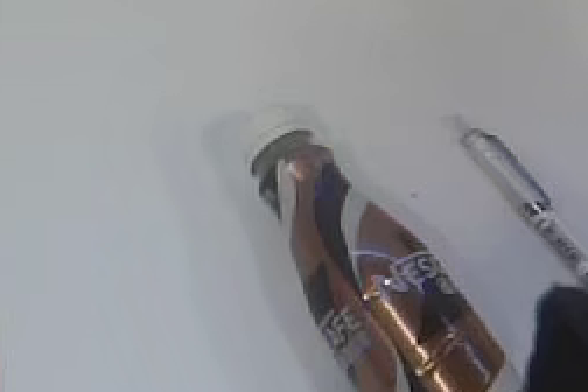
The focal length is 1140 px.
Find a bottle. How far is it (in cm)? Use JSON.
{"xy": [430, 369], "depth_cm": 44.0}
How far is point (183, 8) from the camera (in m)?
0.583
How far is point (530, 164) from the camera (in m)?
0.543
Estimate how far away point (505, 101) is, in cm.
56.0
